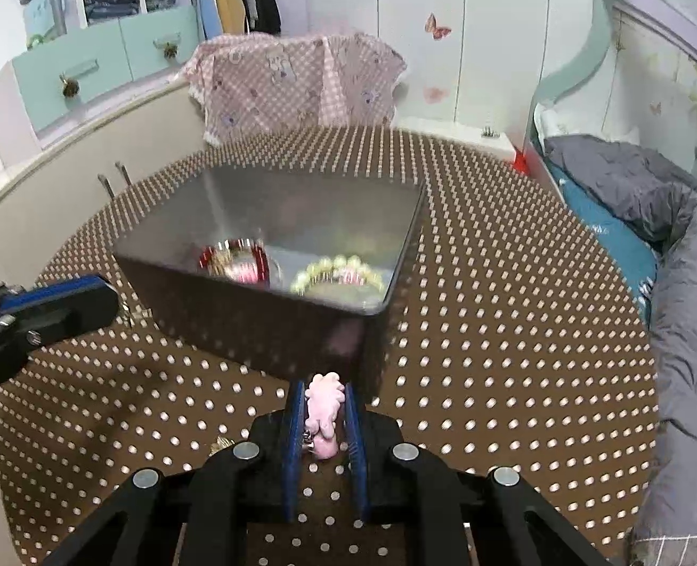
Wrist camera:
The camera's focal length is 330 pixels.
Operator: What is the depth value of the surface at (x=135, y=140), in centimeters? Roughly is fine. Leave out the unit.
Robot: 70
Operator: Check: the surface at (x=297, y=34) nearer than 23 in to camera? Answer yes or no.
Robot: No
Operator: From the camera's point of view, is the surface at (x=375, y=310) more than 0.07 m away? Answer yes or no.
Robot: Yes
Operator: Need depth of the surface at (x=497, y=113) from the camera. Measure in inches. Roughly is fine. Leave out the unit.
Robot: 52
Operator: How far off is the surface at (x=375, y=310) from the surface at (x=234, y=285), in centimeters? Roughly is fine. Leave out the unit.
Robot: 5
